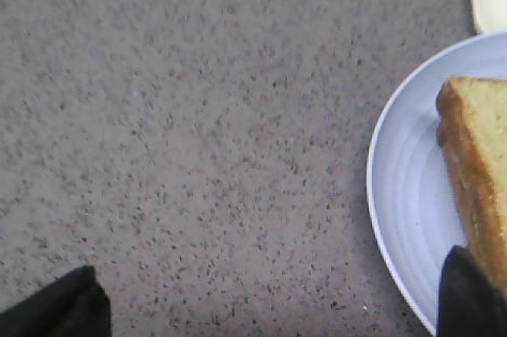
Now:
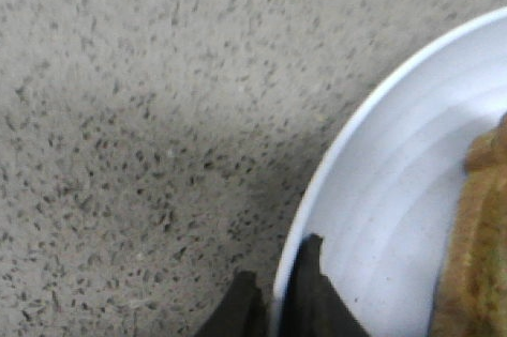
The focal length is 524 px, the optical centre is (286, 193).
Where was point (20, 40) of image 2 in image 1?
[214, 103]
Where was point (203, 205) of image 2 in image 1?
[312, 164]
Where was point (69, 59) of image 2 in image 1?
[237, 108]
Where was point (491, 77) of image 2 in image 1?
hidden
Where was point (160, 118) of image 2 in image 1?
[284, 127]
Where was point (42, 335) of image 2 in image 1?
[242, 227]
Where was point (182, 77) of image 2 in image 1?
[293, 109]
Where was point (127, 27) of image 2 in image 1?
[263, 91]
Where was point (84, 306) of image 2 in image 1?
[260, 213]
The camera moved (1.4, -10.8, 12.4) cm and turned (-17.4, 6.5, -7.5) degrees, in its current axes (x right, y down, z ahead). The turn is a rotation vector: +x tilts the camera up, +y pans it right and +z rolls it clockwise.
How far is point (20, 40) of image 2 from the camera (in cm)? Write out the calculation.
Match in image 1: (214, 103)
Lens distortion: small
With the camera's turn undone = (214, 103) rotated by (17.4, -6.5, 7.5) degrees = (166, -94)
Parallax in x = 166 - 20 = 146 px
Pixels from centre = 166 - 286 = -120 px
Depth = (focal length · move right - pixels from centre · move ahead) / parallax = (524 · 1.4 - (-120) · 12.4) / 146 = (733.6 - (-1488)) / 146 = 2221.6 / 146 = 15.2 cm
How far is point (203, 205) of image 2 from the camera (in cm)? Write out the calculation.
Match in image 1: (312, 164)
Lens distortion: small
With the camera's turn undone = (312, 164) rotated by (17.4, -6.5, 7.5) degrees = (267, -3)
Parallax in y = -3 - 205 = -208 px
Pixels from centre = -3 - 193 = -196 px
Depth = (focal length · move down - pixels from centre · move ahead) / parallax = (524 · (-10.8) - (-196) · 12.4) / (-208) = (-5659.2 - (-2430.4)) / (-208) = -3228.8 / (-208) = 15.5 cm
